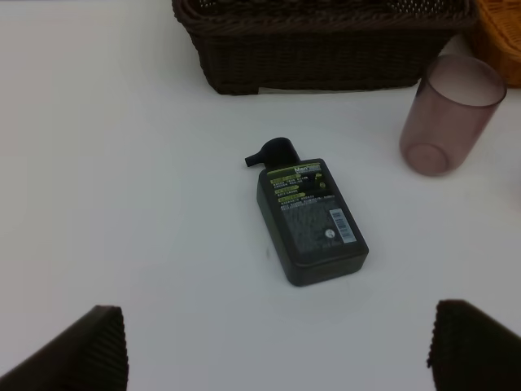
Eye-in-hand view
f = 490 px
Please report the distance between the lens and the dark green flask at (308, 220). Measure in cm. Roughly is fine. 40 cm
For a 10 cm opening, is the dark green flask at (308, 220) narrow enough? yes
